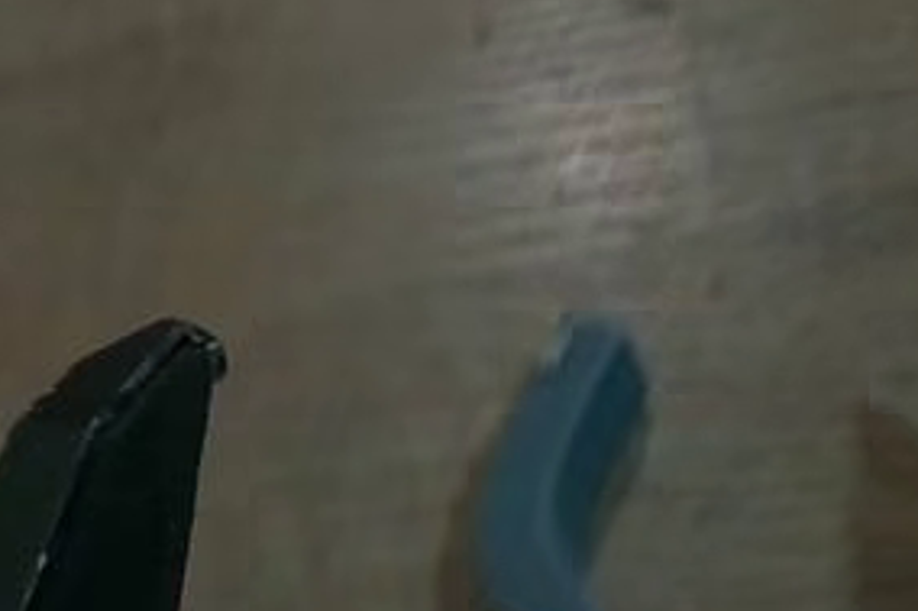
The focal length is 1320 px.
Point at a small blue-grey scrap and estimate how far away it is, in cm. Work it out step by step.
Location: (573, 428)
Edges: (487, 476), (608, 498)
Size in pixels = sqrt((608 - 487)^2 + (498 - 476)^2) = 123 px
True size ≈ 1.2 cm
Distance from the camera = focal length * true size / size in pixels = 1320 * 1.2 / 123 = 12.9 cm
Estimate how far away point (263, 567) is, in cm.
12.8
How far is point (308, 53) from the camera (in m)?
0.178
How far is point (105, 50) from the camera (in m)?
0.185
